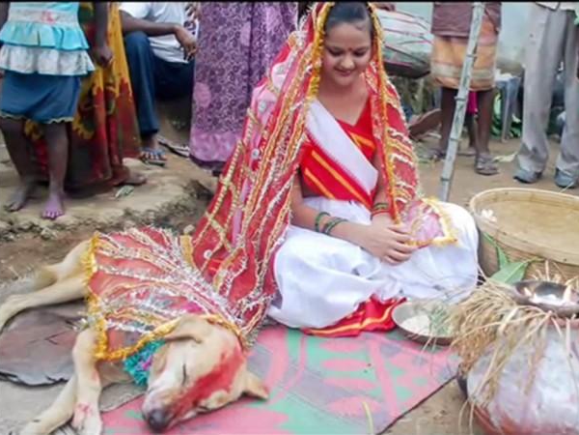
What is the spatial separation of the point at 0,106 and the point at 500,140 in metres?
3.11

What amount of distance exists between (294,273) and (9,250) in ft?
5.11

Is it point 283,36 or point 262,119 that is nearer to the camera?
point 262,119

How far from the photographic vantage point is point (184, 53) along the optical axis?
4283 mm

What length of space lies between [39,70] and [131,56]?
0.89m

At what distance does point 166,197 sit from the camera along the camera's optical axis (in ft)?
13.2

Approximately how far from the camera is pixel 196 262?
2.88 metres

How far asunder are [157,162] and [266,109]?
1774 mm

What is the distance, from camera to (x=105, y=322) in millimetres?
2428

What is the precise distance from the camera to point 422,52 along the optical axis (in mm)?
5235

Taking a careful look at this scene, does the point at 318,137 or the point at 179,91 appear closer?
the point at 318,137

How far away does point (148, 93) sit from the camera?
4327 millimetres

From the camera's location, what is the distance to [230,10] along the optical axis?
377 cm

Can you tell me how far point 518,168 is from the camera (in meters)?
4.66

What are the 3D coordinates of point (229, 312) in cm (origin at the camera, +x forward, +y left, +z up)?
(256, 18, -29)

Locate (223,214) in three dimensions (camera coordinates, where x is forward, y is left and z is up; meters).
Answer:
(2.91, 0.23, 0.01)

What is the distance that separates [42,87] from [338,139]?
147 cm

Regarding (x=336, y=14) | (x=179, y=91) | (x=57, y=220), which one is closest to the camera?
(x=336, y=14)

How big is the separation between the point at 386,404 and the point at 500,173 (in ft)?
8.85

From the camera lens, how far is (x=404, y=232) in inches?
108

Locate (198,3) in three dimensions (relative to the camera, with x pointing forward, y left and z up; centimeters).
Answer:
(431, 47, 110)

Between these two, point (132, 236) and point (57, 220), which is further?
point (57, 220)

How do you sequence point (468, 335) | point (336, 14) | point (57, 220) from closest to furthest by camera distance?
point (468, 335), point (336, 14), point (57, 220)
